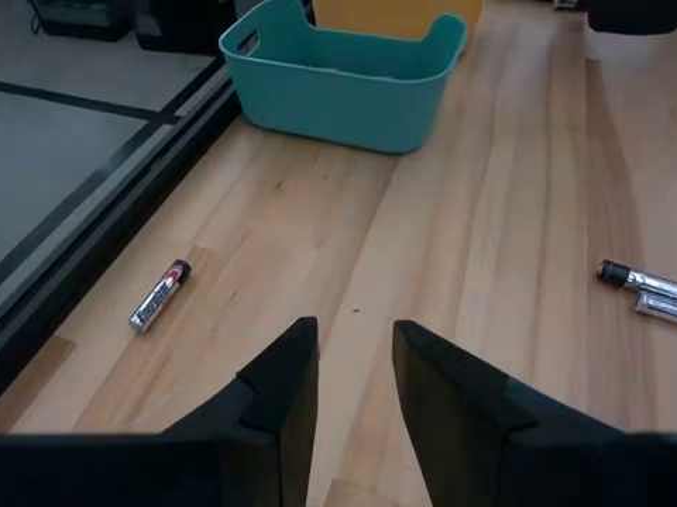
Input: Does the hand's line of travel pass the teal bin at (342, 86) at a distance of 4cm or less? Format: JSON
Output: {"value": false}
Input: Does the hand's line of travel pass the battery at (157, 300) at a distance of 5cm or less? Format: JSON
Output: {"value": false}
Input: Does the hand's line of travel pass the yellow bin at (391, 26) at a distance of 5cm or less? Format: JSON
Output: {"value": false}
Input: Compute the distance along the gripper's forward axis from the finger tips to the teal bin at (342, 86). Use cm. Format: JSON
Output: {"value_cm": 19.7}
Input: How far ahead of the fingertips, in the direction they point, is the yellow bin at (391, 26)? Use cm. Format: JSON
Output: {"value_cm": 32.4}
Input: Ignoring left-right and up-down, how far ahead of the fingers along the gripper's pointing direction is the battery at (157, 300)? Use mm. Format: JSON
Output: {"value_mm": 113}
